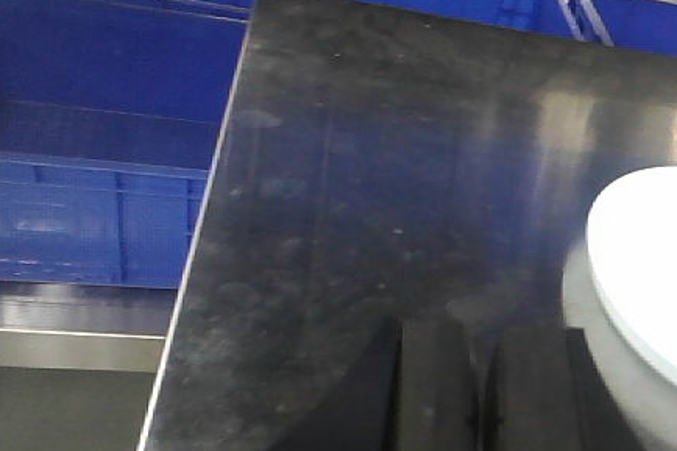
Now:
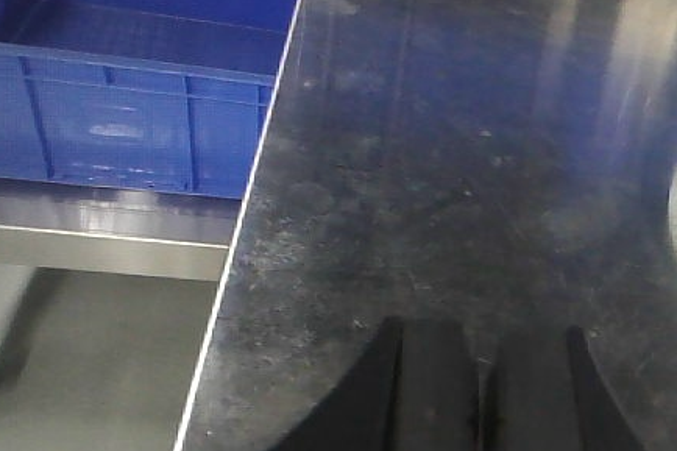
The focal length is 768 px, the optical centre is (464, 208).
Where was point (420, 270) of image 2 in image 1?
[338, 358]
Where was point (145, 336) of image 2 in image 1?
[68, 431]
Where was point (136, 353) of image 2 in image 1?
[58, 450]
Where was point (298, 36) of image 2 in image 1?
[226, 148]
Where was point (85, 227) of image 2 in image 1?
[10, 322]
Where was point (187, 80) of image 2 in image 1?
[117, 176]
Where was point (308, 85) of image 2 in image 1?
[235, 192]
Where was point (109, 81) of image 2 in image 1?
[38, 179]
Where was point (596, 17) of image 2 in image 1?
[496, 122]
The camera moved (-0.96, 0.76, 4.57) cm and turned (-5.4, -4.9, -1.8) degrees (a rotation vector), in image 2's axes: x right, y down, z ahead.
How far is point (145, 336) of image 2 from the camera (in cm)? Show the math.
Same point in image 1: (68, 431)
Lens distortion: small
Without the rotation = (68, 431) rotated by (5.4, 4.9, 1.8) degrees = (150, 337)
Shift in x = 150 - 145 = 5 px, too small to triangulate
Depth by eye: about 118.5 cm
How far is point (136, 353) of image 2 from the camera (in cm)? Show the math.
Same point in image 1: (58, 450)
Lens distortion: small
Without the rotation = (58, 450) rotated by (5.4, 4.9, 1.8) degrees = (141, 354)
Shift in x = 141 - 136 = 5 px, too small to triangulate
Depth by eye: about 116.0 cm
